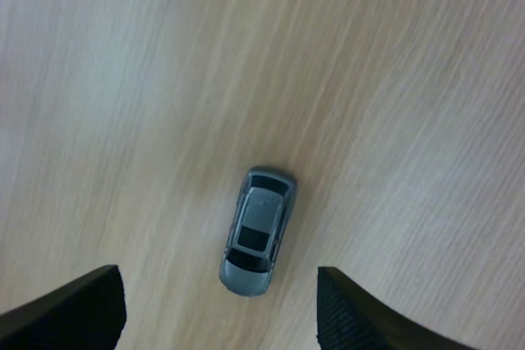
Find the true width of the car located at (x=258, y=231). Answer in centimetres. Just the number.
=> 2.5
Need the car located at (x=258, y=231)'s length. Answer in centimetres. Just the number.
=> 6.8
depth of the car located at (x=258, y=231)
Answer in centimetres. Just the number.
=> 16.5
